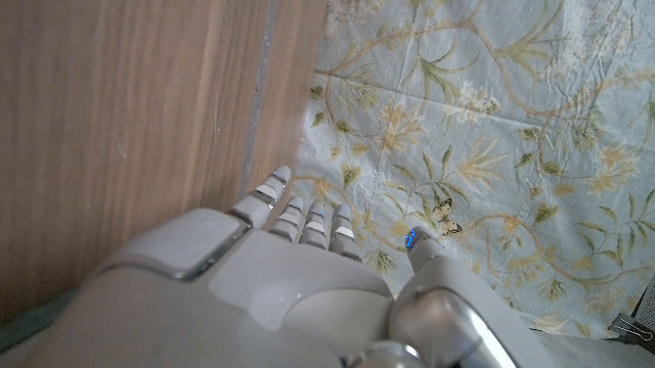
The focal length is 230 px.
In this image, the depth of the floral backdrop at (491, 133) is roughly 17.9 in.
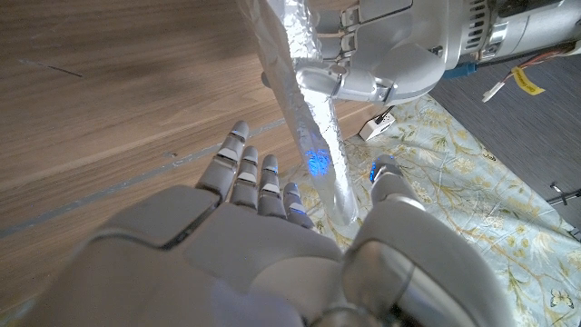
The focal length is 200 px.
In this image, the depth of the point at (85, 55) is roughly 7.6 in.
